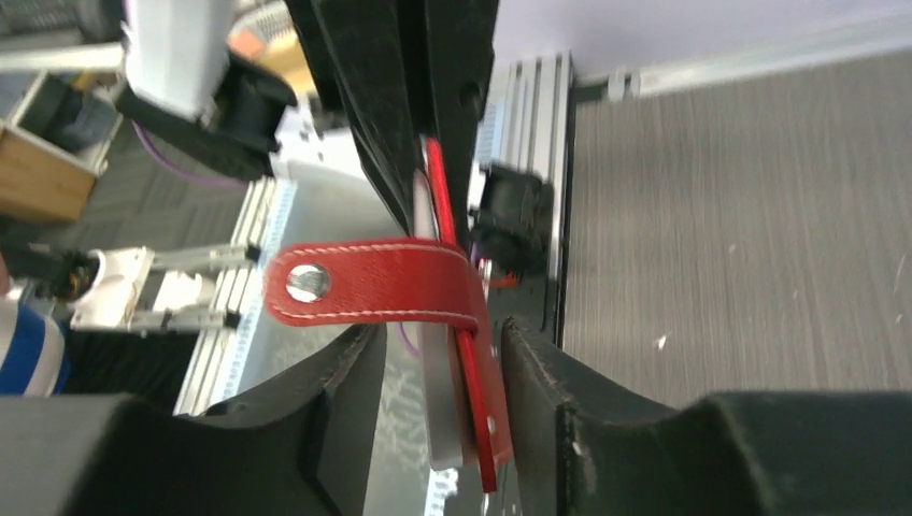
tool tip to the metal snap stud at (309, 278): 51 mm.
